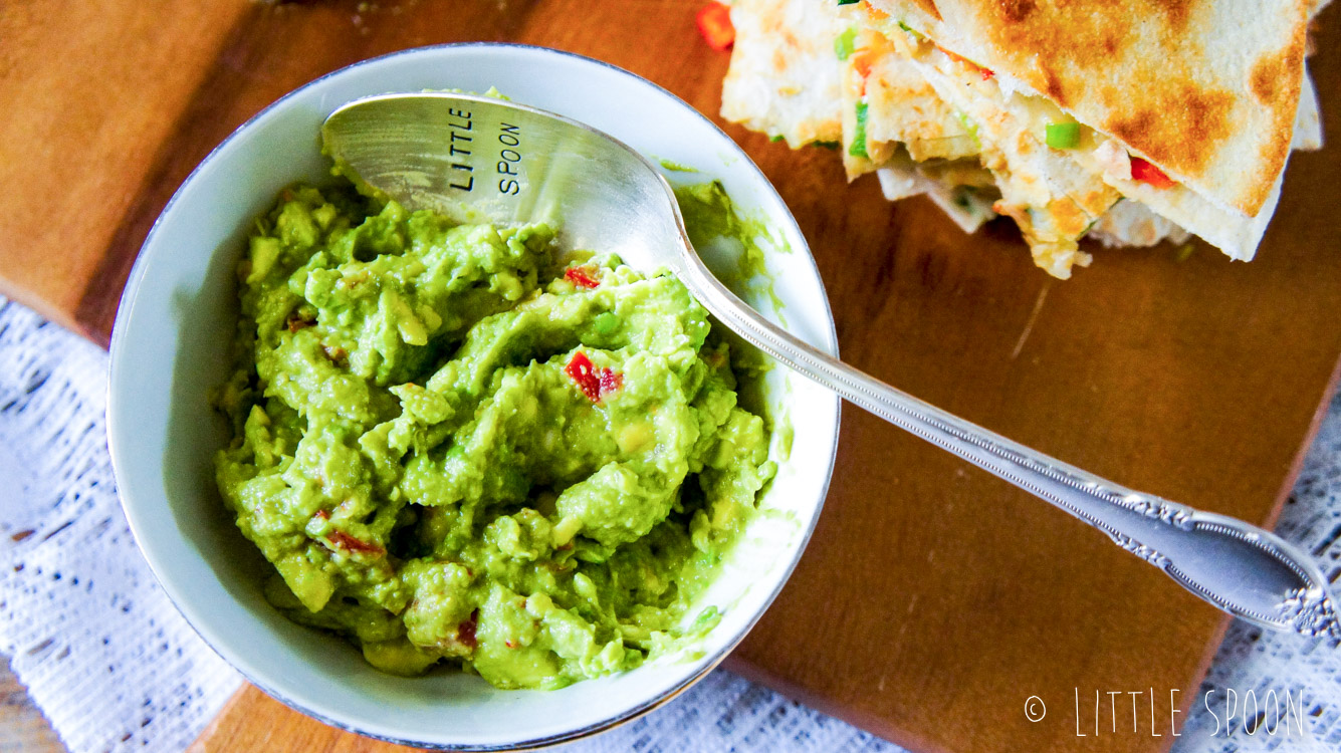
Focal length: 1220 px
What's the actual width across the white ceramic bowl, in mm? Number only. 123
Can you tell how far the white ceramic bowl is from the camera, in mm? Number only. 212
